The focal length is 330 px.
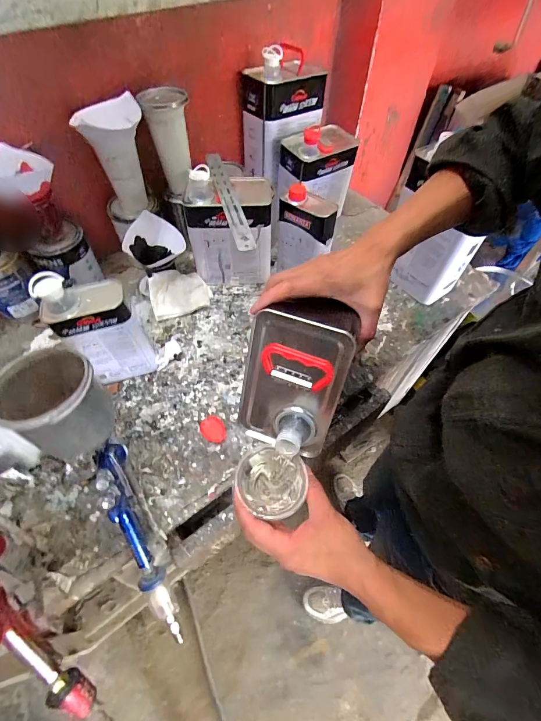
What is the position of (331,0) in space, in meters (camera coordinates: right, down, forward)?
(0.131, -0.775, 0.716)

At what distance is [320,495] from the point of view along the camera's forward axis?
0.341 meters

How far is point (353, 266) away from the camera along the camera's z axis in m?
0.356

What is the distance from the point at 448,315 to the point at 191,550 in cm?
67.3

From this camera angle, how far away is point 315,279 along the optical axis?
1.138 feet

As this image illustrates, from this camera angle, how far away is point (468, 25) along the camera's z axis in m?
0.804

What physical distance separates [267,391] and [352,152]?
650 millimetres

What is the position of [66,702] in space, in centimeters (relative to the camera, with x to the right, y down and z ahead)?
(-22.6, 37.7, 36.7)

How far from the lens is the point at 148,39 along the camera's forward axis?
0.609m

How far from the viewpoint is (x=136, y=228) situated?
0.665m

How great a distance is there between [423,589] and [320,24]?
106.1cm

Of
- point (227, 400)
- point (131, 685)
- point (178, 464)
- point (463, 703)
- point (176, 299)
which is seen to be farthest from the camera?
point (131, 685)

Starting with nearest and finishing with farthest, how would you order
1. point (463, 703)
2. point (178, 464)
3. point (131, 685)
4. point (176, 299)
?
point (463, 703) → point (178, 464) → point (176, 299) → point (131, 685)

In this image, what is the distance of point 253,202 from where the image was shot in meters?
0.616

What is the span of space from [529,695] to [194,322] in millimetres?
648

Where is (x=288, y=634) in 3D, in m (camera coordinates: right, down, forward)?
(0.057, 0.874, 1.060)

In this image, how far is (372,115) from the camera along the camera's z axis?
0.884 m

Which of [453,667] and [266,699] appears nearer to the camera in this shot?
[453,667]

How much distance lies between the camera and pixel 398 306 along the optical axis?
73.2 centimetres

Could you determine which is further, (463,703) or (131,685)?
(131,685)

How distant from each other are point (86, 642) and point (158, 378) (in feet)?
2.465

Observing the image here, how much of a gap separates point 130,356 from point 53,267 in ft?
0.841

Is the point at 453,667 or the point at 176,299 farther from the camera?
the point at 176,299
